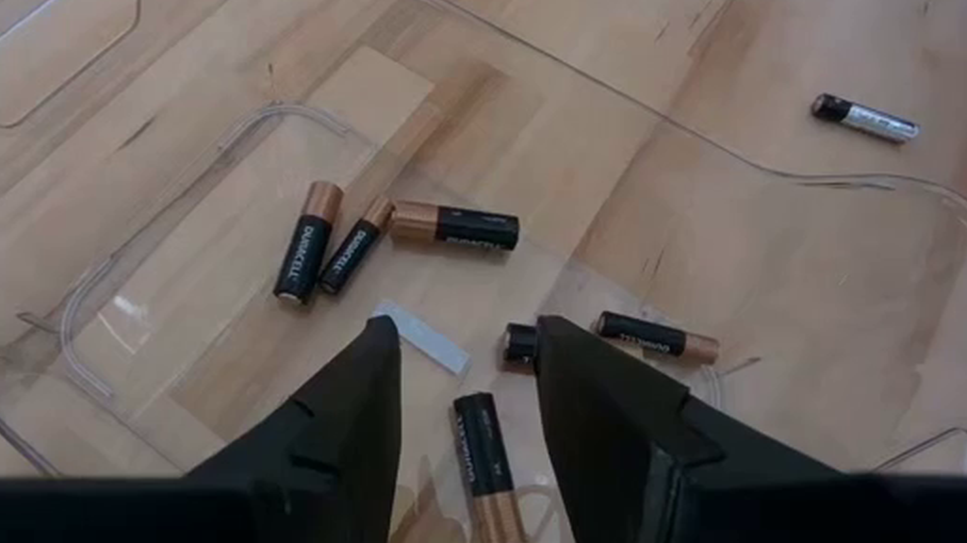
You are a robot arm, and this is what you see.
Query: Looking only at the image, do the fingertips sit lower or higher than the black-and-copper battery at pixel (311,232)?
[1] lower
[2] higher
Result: [1] lower
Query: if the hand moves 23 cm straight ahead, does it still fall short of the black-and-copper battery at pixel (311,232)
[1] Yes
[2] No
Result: [2] No
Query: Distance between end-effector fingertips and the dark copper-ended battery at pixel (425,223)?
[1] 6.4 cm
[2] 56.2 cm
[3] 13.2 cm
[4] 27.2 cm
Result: [3] 13.2 cm
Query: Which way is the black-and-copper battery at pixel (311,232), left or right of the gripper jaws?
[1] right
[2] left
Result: [2] left
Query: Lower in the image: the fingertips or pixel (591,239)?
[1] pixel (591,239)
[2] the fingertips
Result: [2] the fingertips
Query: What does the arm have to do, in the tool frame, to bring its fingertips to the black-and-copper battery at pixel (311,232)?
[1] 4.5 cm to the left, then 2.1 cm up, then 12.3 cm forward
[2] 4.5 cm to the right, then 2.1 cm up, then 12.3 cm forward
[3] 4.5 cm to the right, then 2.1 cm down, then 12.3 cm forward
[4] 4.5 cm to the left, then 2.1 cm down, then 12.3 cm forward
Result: [4] 4.5 cm to the left, then 2.1 cm down, then 12.3 cm forward
